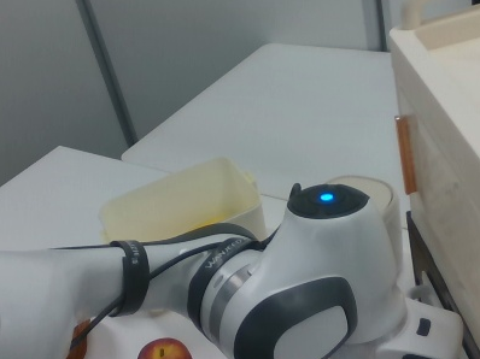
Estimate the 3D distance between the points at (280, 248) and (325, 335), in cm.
7.9
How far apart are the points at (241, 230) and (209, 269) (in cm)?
7.5
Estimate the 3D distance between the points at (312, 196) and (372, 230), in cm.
5.8
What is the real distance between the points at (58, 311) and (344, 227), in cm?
23.4
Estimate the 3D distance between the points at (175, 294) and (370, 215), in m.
0.193
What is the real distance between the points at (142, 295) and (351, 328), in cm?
18.4
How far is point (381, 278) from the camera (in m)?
0.623
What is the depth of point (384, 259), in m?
0.621
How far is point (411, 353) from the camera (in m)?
0.642
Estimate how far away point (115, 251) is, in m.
0.628
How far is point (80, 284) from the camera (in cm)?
57.1
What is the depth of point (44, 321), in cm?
48.4
